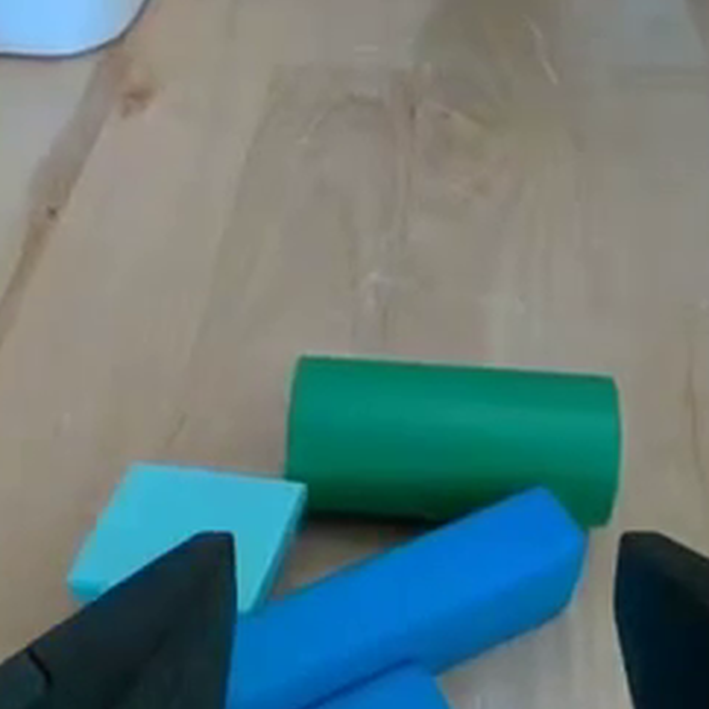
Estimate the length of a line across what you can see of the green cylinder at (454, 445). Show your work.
True size ≈ 6.0 cm
Edges: (289, 434), (619, 456)
Apparent size = √((619 - 289)² + (456 - 434)²) = 331 px
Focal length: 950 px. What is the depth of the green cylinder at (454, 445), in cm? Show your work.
Distance from the camera = focal length · true size / apparent size = 950 · 6.0 / 331 = 17.2 cm
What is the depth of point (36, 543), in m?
0.188
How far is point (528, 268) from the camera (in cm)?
24.1
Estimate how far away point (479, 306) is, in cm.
23.2
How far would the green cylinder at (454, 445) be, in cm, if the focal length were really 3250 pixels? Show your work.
Distance from the camera = focal length · true size / apparent size = 3250 · 6.0 / 331 = 58.9 cm
